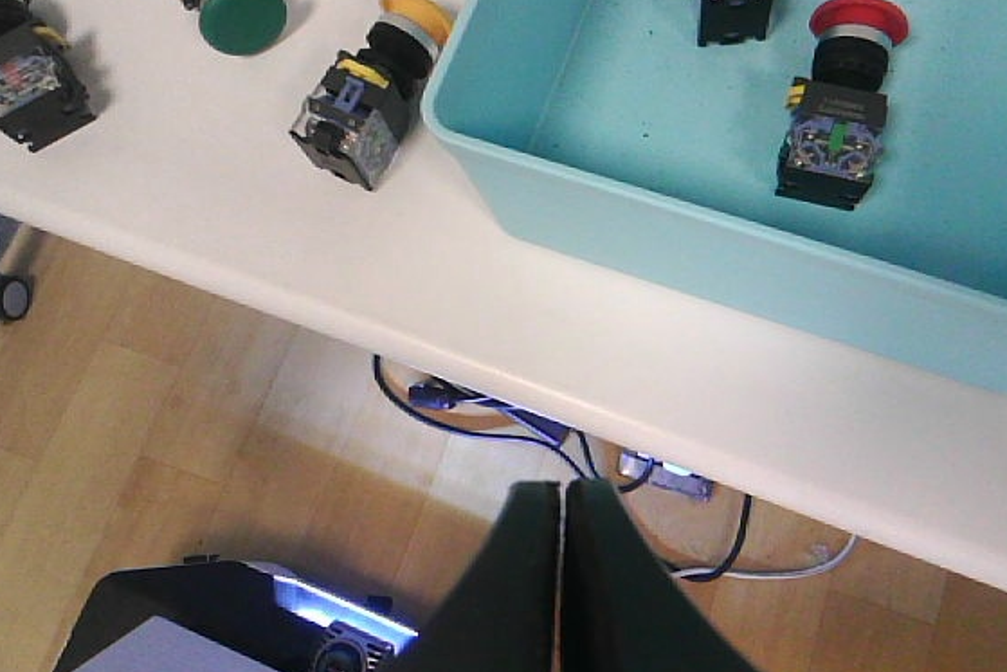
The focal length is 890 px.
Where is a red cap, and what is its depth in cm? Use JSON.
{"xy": [876, 13], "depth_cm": 34.9}
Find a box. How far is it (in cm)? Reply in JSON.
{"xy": [620, 143], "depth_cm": 38.1}
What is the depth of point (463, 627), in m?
0.078
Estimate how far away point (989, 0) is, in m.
0.391
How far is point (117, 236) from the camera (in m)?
0.388
